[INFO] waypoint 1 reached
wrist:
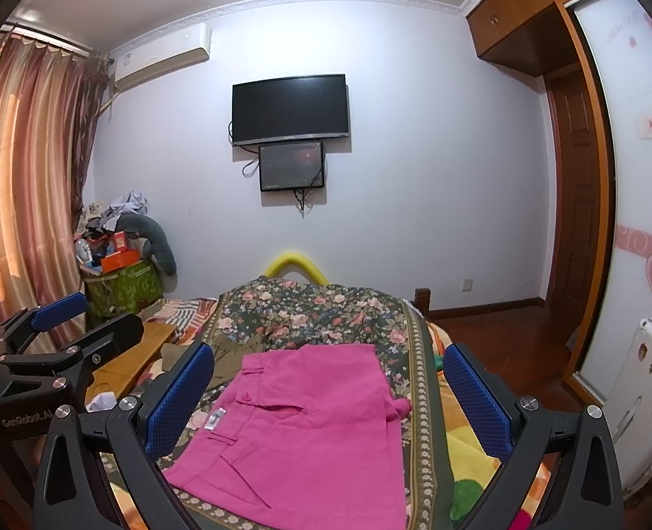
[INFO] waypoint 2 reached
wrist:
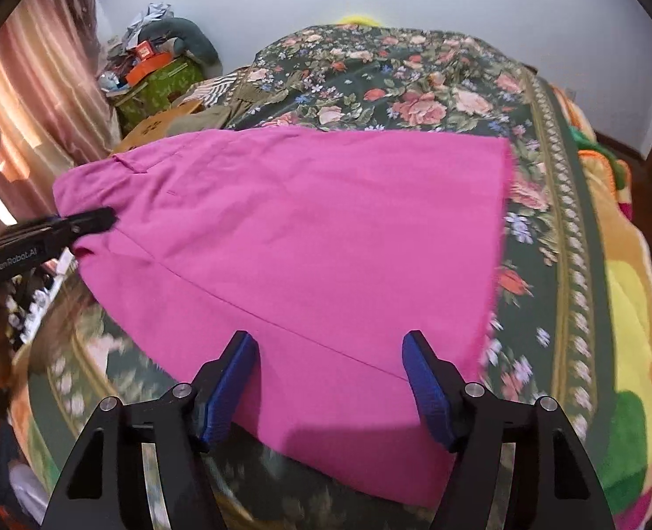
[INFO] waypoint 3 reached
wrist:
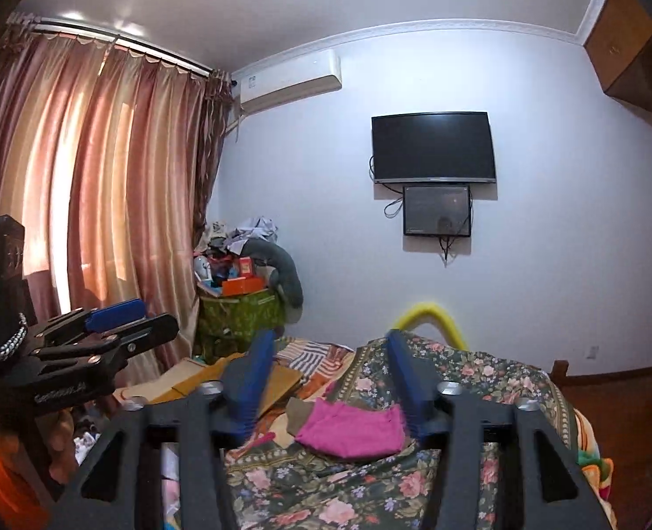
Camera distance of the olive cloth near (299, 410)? Maybe 0.66m.
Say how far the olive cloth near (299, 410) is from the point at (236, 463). I get 0.25m.
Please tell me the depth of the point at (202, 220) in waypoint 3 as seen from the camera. The point at (202, 220) in waypoint 3 sits about 2.01m away.
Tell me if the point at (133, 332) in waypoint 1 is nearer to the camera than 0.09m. No
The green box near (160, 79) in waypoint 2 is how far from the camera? The camera is 1.02m from the green box near (160, 79) in waypoint 2.
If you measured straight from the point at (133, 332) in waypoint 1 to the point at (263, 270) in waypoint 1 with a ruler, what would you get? They're about 1.71m apart.
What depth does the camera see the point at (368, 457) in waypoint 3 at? Around 0.47m.
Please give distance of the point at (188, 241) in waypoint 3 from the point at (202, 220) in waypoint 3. 0.30m
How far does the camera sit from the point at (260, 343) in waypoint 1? Depth: 0.73m.
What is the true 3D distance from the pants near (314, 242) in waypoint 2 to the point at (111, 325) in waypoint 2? That's roughly 0.13m.
